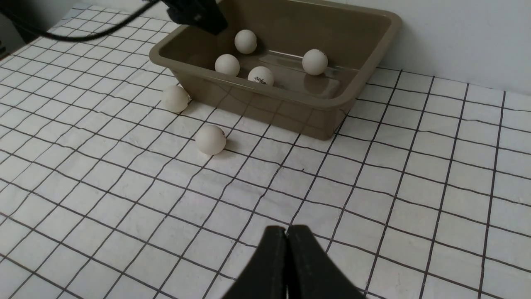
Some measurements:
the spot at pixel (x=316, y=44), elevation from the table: 3 cm
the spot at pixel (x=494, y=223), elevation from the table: 0 cm
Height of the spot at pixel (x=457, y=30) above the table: 8 cm
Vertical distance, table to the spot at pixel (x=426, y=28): 8 cm
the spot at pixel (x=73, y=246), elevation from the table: 0 cm
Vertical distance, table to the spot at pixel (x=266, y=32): 4 cm
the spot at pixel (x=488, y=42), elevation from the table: 7 cm
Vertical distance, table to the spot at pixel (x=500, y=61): 4 cm
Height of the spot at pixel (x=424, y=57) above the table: 3 cm
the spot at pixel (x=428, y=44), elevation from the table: 5 cm
